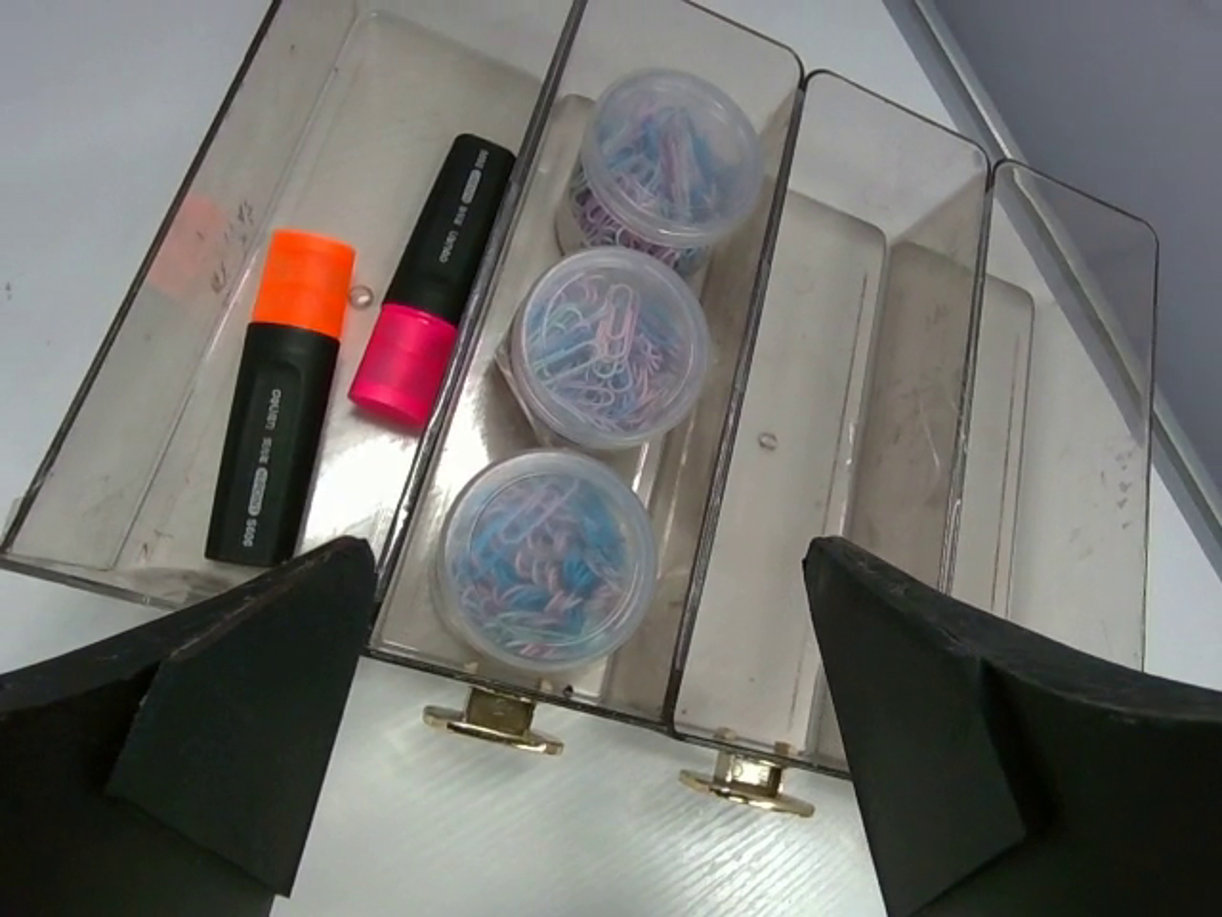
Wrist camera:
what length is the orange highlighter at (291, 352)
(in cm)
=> 10.4cm, roughly.
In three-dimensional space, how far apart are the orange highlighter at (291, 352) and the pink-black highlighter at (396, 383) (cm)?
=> ~3.2cm
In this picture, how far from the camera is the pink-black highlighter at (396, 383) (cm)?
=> Its depth is about 23.4cm.
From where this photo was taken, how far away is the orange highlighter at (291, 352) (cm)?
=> The camera is 22.7cm from the orange highlighter at (291, 352).
